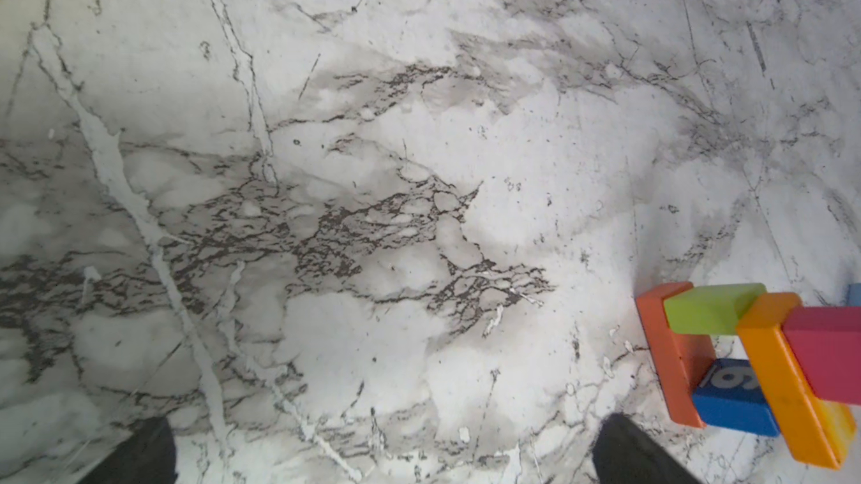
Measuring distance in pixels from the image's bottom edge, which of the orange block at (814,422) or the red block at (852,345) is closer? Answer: the orange block
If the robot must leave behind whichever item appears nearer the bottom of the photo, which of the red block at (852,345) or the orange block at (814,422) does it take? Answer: the red block
